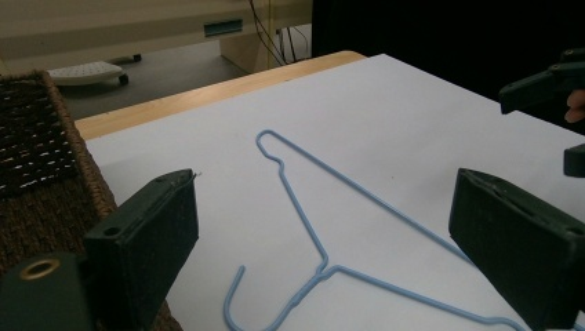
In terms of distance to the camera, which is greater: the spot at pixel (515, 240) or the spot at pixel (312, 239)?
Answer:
the spot at pixel (312, 239)
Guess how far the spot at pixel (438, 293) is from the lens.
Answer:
26.0 cm
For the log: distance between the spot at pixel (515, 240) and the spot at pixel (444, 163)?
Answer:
36.0 cm
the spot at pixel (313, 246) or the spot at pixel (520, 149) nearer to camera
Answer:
the spot at pixel (313, 246)
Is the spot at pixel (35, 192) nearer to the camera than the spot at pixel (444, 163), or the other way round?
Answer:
the spot at pixel (35, 192)
